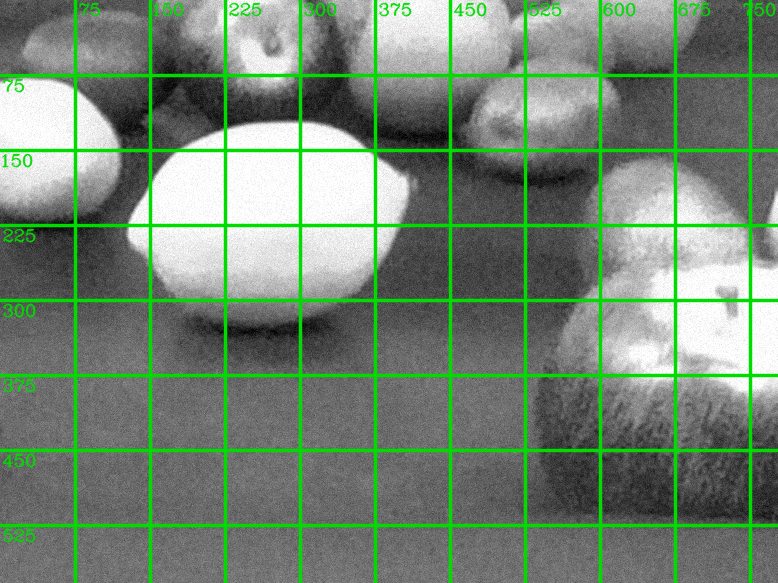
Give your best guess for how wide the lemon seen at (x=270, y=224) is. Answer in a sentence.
A gripper closing on the lemon seen at (x=270, y=224) needs an opening of about 76 mm.
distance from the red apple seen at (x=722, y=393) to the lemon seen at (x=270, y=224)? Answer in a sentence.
Between the red apple seen at (x=722, y=393) and the lemon seen at (x=270, y=224), the distance is 166 mm.
